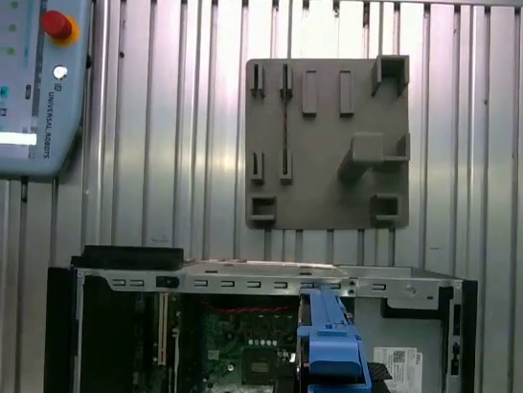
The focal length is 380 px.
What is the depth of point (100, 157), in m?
0.493
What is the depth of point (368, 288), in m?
0.318
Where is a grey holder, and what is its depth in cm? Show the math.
Location: (327, 139)
Endpoints: (327, 59), (327, 228)
Size in the image = 228 − 59 = 169 px
Physical size ≈ 21.5 cm
Depth = focal length × physical size ÷ size in the image = 380 × 21.5 ÷ 169 = 48.3 cm
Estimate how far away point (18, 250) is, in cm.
48.9
